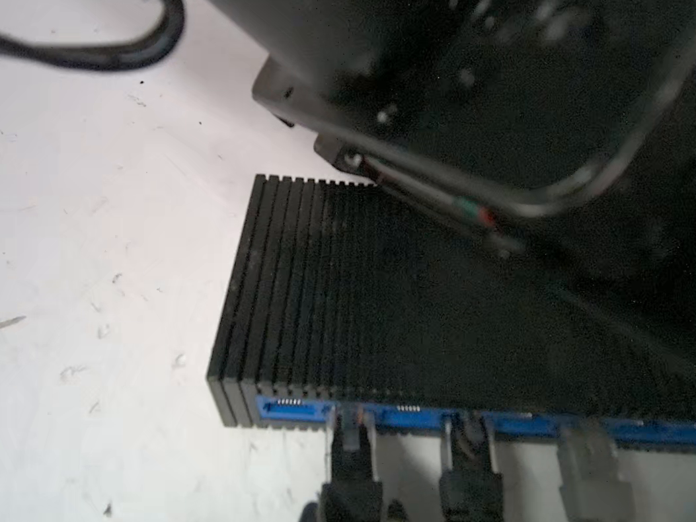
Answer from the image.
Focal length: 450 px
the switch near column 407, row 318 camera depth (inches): 4.4
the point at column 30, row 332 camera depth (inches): 5.4
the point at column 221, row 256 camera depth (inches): 6.1
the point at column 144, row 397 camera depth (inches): 5.0
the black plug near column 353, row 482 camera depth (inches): 3.7
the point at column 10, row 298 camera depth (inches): 5.7
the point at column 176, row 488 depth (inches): 4.5
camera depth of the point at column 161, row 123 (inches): 7.7
